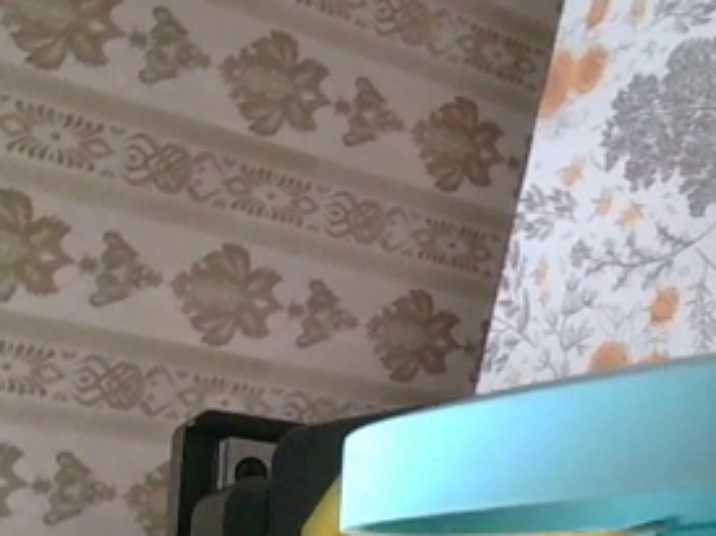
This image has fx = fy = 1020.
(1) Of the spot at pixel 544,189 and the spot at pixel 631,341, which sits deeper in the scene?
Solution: The spot at pixel 544,189 is more distant.
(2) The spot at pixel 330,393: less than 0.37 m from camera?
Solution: Nope
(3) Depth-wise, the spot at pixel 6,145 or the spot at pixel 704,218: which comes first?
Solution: The spot at pixel 704,218 is closest.
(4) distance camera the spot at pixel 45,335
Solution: That's 0.663 m.
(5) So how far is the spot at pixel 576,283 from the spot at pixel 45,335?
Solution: 0.326 m
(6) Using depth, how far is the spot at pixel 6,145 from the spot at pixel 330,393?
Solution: Estimated: 0.255 m.
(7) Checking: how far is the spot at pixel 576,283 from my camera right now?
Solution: Somewhere near 0.597 m.
